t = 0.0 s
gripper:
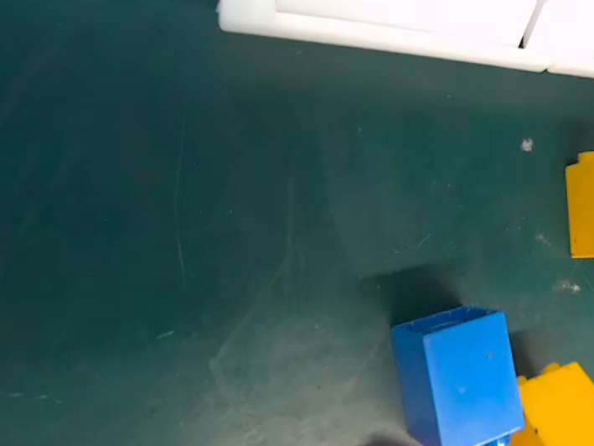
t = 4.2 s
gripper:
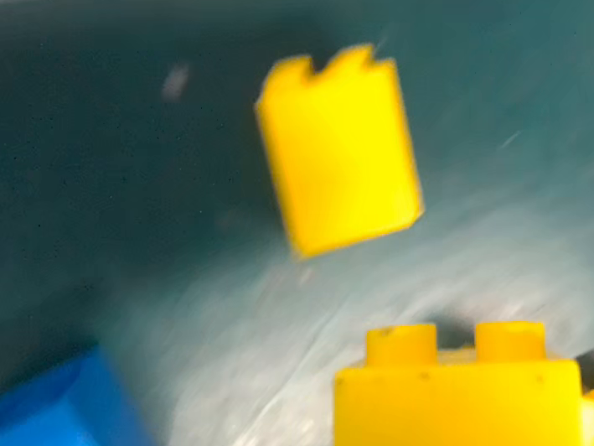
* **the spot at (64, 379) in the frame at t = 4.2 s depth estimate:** 16.5 cm.
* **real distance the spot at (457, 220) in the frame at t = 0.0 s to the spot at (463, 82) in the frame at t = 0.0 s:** 5.4 cm.
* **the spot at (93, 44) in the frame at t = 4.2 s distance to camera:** 16.6 cm.
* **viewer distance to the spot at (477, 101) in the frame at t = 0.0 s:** 22.1 cm.
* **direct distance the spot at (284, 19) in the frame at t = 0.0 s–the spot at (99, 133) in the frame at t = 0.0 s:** 6.7 cm.
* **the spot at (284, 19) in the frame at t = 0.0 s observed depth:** 17.5 cm.
